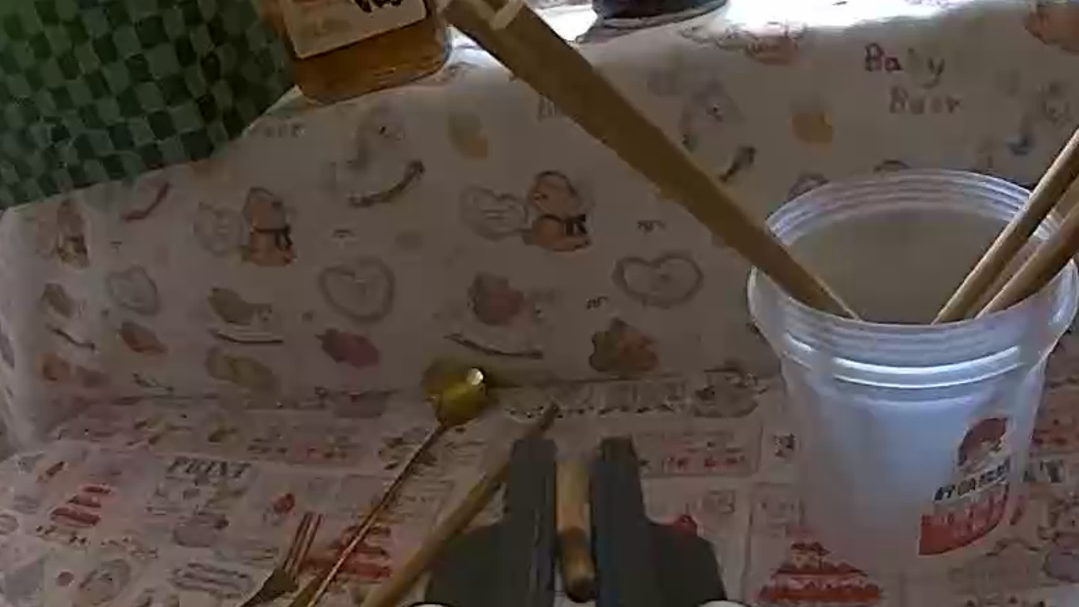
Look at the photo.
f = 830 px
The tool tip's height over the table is 13 centimetres.
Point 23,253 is 11 centimetres above the table.
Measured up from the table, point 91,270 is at 9 centimetres.
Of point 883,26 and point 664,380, point 883,26 is higher.
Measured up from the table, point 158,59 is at 19 centimetres.
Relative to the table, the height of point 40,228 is 12 centimetres.
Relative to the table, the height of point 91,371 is 3 centimetres.
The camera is 22 centimetres above the table.
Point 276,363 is 3 centimetres above the table.
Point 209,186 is 12 centimetres above the table.
